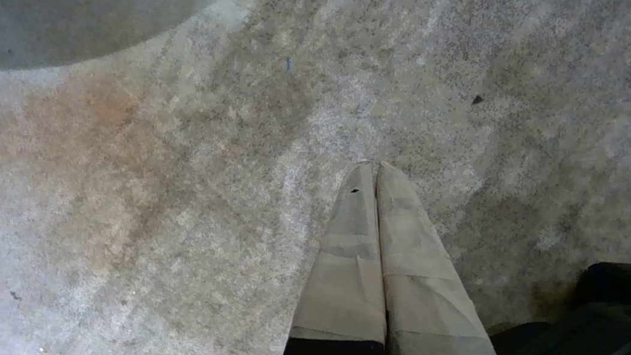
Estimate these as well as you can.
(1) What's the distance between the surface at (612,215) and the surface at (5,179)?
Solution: 83.8 centimeters
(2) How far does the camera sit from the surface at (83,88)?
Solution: 54.8 centimeters
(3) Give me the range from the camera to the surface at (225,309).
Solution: 55.4 centimeters
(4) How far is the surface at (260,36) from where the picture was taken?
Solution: 51.6 centimeters
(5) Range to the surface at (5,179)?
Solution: 57.2 centimeters
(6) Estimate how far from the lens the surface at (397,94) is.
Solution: 50.4 centimeters
